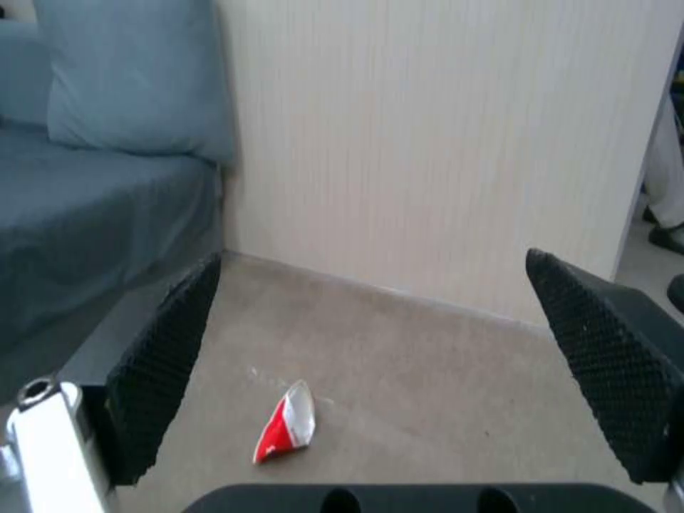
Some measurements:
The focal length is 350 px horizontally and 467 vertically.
(1) Does the camera see the point at x=196, y=158 at a greater distance than the point at x=487, y=442? Yes or no?
Solution: Yes.
(2) Is the cup near x=286, y=425 out past 93 centimetres from the camera? Yes or no?
Solution: No.
(3) delta depth the point at x=377, y=263 vs the point at x=98, y=260 in centimeters? Round it. Tell me briefly.
Solution: 34 centimetres behind.
(4) distance from camera to the point at x=429, y=169 in centimeters? Round it. Tell me briefly.
Solution: Roughly 99 centimetres.
(5) The point at x=242, y=203 — depth in centimeters? Round it. Tell me briefly.
Solution: Close to 124 centimetres.
(6) depth of the point at x=409, y=325
(Unit: centimeters) Round it. Answer in a sentence.
Solution: It's roughly 102 centimetres from the lens.
(7) What's the straight distance from the cup near x=286, y=425 over to the point at x=242, y=203 in centimeters? Round it. Answer in a sentence.
Solution: The distance is about 75 centimetres.
(8) How much distance lies between the point at x=487, y=442 and the point at x=377, y=263, point to point in centimeters? Round it. Tell me briefly.
Solution: Approximately 54 centimetres.
